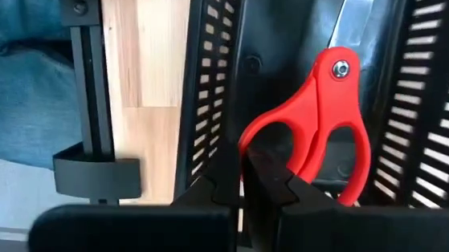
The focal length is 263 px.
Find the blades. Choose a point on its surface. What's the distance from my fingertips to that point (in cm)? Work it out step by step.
Where the fingertips would meet: at (241, 153), depth: about 10.9 cm
Blades: at (356, 11), depth: about 13.3 cm
Forward = object depth - fingertip depth = 13.3 - 10.9 = 2.4 cm
Right of the fingertips: about 6.1 cm
Down from the fingertips: about -6.8 cm
Distance = sqrt(forward^2 + right^2 + down^2) = sqrt(2.4^2 + 6.1^2 + (-6.8)^2) = 9.4 cm
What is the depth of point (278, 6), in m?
0.136
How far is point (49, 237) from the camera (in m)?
0.036
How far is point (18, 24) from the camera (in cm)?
34.7
